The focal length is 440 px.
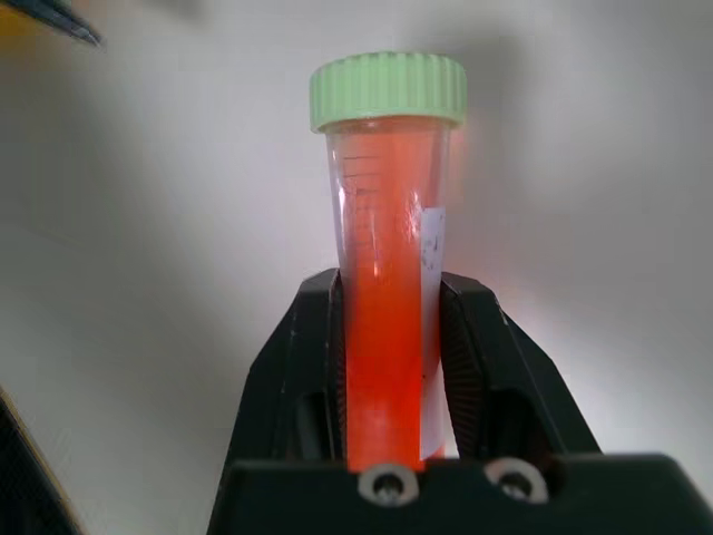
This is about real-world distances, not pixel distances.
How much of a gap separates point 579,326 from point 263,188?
109 mm

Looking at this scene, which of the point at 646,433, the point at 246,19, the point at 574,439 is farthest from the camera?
the point at 246,19

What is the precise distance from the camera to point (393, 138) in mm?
82

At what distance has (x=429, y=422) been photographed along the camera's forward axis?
0.316ft

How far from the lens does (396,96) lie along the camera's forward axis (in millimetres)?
77

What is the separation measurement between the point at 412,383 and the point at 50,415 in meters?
0.166

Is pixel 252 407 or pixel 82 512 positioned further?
pixel 82 512

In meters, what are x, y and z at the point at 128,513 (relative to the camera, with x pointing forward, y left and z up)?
(0.169, 0.087, -0.096)

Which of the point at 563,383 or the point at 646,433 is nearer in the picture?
the point at 563,383

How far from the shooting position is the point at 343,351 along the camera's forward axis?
0.288 ft

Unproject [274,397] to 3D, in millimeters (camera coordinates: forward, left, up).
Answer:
(63, 11, -19)

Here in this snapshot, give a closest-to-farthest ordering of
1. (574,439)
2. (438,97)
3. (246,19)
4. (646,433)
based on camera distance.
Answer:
(574,439) → (438,97) → (646,433) → (246,19)

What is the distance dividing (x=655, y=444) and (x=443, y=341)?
7.9cm

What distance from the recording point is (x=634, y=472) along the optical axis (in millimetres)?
50

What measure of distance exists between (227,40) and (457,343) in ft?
0.447

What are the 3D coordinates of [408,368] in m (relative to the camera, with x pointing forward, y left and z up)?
(0.091, -0.012, -0.021)

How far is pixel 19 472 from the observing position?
7.09 inches

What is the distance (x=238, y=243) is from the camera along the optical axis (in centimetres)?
15.6

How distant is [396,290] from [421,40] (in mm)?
86

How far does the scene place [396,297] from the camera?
0.087m

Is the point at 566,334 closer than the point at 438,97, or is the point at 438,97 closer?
the point at 438,97

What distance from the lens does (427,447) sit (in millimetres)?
98
